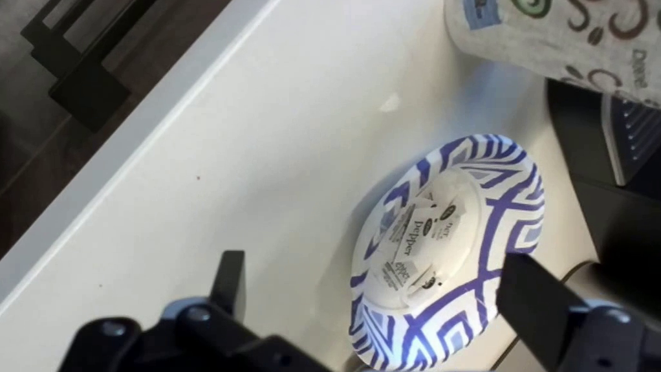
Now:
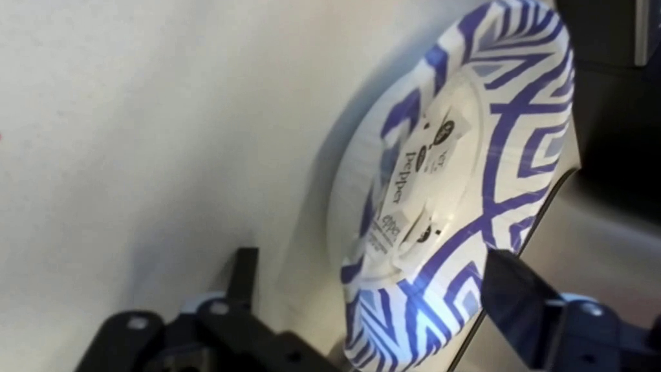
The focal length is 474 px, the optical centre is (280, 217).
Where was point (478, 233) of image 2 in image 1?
[472, 291]
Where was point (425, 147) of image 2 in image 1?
[431, 219]
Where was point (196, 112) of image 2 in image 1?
[276, 187]
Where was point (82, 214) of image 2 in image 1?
[209, 232]
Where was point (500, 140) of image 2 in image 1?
[493, 225]
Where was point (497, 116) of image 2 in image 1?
[491, 207]
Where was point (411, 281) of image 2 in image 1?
[414, 316]
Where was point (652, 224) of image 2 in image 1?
[652, 318]
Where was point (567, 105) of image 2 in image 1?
[539, 207]
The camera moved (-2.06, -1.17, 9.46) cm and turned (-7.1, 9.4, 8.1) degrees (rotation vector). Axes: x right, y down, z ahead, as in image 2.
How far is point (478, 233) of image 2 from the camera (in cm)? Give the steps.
Same point in image 1: (472, 291)
Lens distortion: small
Without the rotation = (472, 291) rotated by (7.1, -9.4, -8.1) degrees = (389, 209)
Shift in x = 389 - 478 = -89 px
Pixels from centre = 389 - 280 = 109 px
Depth = (focal length * move right - pixels from centre * move ahead) / shift = (474 * (-2.06) - 109 * 9.46) / (-89) = (-976.44 - 1031.14) / (-89) = -2007.58 / (-89) = 22.6 cm
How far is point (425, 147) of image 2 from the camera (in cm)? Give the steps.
Same point in image 1: (431, 219)
Lens distortion: small
Without the rotation = (431, 219) rotated by (7.1, -9.4, -8.1) degrees = (345, 146)
Shift in x = 345 - 425 = -80 px
Pixels from centre = 345 - 280 = 65 px
Depth = (focal length * move right - pixels from centre * move ahead) / shift = (474 * (-2.06) - 65 * 9.46) / (-80) = (-976.44 - 614.9) / (-80) = -1591.34 / (-80) = 19.9 cm
